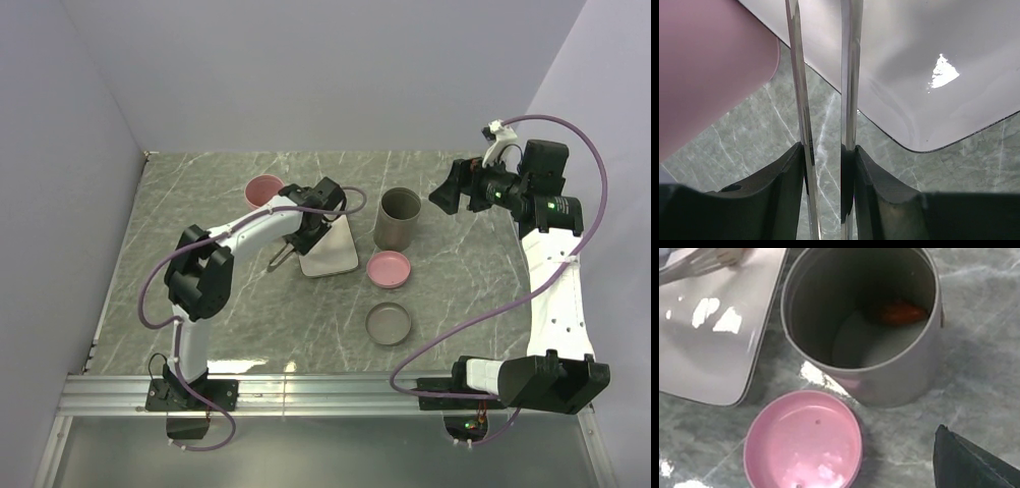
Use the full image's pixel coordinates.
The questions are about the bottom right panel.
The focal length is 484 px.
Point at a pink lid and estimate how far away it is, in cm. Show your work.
Location: (801, 450)
Opposite edges: (744, 450), (862, 450)
Span in the image = 862 - 744 = 118 px
Physical span ≈ 11.0 cm
Depth = focal length · physical span / span in the image = 484 · 11.0 / 118 = 45.1 cm
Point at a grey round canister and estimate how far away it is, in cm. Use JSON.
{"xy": [864, 353], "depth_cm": 46.1}
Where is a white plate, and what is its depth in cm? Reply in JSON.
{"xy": [702, 320], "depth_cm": 50.8}
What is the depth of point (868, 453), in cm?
44.9
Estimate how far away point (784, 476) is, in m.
0.45
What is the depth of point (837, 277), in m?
0.39
